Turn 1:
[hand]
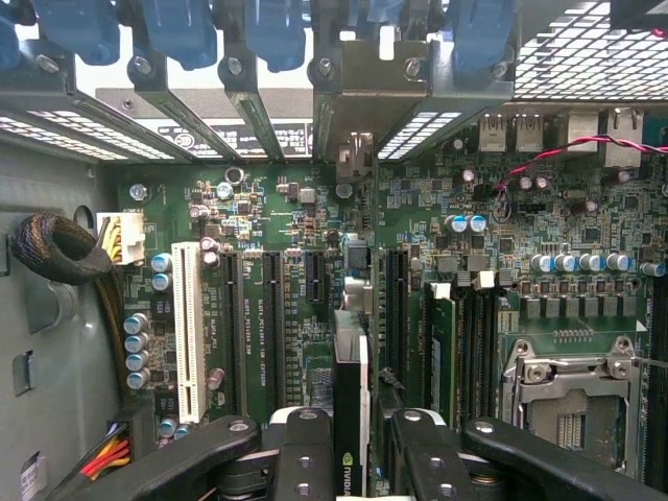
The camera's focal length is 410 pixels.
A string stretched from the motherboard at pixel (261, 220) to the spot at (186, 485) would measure five inches.
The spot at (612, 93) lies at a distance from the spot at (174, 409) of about ten inches.
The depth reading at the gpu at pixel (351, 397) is five inches.
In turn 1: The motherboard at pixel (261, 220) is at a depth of eight inches.
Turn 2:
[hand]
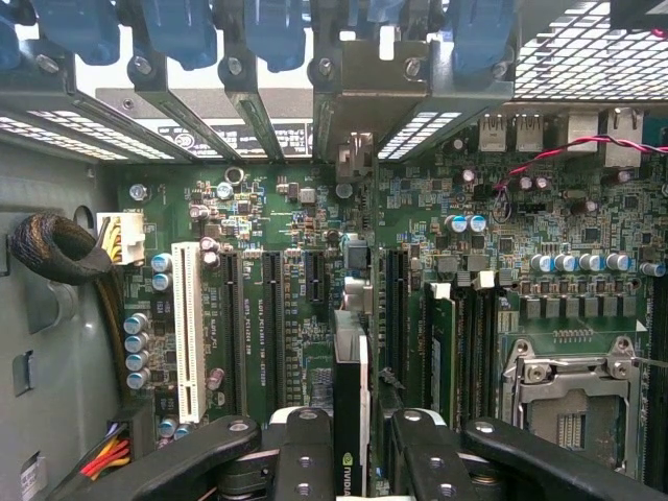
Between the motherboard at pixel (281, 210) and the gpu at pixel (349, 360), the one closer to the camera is the gpu.
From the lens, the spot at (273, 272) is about eight inches away.
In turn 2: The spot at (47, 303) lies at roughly six inches from the camera.
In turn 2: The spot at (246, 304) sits eight inches from the camera.
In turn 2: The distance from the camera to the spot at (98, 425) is seven inches.
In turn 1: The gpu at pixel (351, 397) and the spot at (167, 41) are four inches apart.
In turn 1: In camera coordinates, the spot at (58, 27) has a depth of three inches.
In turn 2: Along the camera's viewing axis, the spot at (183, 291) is eight inches out.
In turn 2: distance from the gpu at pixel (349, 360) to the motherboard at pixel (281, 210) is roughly four inches
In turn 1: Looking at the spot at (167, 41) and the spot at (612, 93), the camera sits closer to the spot at (167, 41).
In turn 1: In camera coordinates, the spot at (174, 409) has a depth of eight inches.
